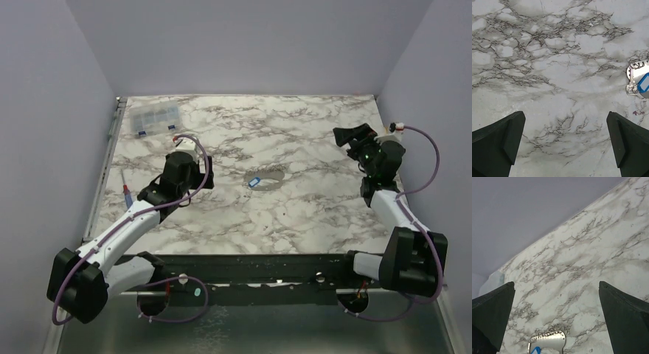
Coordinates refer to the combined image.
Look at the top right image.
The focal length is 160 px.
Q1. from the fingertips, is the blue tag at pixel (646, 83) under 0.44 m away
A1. Yes.

